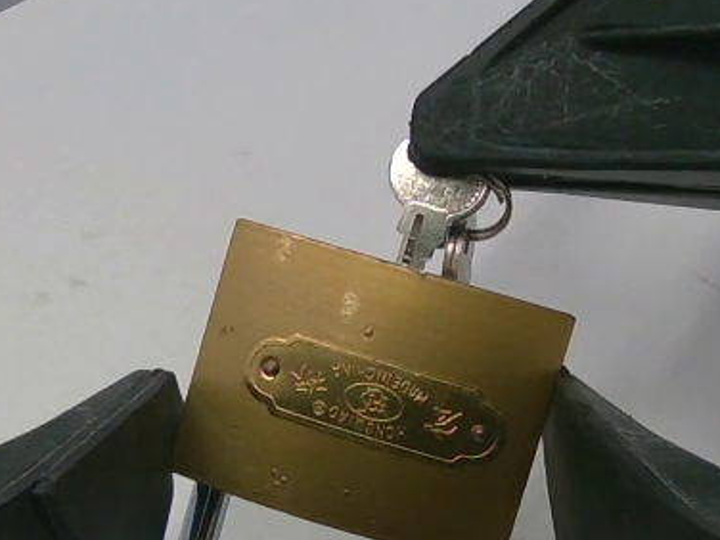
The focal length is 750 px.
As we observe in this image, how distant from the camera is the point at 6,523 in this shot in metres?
0.081

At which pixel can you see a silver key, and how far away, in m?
[433,209], 0.140 m

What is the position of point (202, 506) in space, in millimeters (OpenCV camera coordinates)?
(-30, 45, 142)

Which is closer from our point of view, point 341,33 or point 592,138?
point 592,138

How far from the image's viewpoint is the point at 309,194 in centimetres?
37.7

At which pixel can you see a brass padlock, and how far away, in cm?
(376,391), 13.2 cm

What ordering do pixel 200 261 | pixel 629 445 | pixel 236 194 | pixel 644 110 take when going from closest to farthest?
pixel 629 445 → pixel 644 110 → pixel 200 261 → pixel 236 194

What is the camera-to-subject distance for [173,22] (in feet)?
1.652

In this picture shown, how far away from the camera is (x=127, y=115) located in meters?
0.434

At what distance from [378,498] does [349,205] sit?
0.807 feet

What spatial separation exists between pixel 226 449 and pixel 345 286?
1.46 inches

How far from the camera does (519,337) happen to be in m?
0.132

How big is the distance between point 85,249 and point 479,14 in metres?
0.286

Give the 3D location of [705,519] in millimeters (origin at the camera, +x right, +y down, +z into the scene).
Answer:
(36, 26, 75)

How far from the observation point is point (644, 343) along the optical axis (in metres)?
0.299

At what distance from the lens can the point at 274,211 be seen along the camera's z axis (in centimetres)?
37.0

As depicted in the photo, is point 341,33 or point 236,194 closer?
point 236,194

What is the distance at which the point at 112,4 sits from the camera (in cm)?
52.5

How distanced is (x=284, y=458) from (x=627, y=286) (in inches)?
8.97
